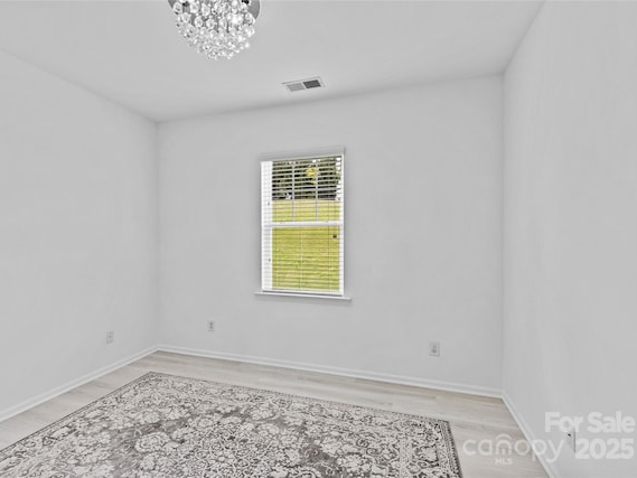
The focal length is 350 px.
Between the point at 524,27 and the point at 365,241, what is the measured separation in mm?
1921

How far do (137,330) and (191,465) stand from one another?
2185 millimetres

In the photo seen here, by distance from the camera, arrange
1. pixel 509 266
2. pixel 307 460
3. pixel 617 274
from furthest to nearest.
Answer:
pixel 509 266 > pixel 307 460 > pixel 617 274

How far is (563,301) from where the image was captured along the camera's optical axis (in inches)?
72.0

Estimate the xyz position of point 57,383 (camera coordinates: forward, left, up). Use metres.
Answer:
(2.89, 2.21, -1.22)

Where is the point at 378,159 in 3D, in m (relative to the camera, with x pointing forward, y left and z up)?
(3.28, -0.55, 0.73)

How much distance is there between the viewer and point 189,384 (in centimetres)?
311

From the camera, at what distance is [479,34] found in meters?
2.41

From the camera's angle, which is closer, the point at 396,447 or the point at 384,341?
the point at 396,447

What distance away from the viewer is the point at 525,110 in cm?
241

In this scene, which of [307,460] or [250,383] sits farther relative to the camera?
[250,383]

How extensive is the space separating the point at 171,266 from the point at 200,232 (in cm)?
58

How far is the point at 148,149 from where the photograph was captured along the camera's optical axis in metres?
3.93

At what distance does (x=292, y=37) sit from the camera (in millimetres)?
2387

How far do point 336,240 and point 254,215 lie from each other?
915 millimetres

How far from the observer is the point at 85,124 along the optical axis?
124 inches

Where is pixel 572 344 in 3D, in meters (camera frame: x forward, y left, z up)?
(1.73, -1.20, -0.50)

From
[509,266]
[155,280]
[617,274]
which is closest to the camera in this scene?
[617,274]

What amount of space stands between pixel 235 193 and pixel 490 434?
3031 millimetres

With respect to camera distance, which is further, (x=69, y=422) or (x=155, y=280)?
(x=155, y=280)

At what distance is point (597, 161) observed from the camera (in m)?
1.52

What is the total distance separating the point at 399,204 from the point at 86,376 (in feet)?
10.7

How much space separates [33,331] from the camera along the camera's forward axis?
270 cm
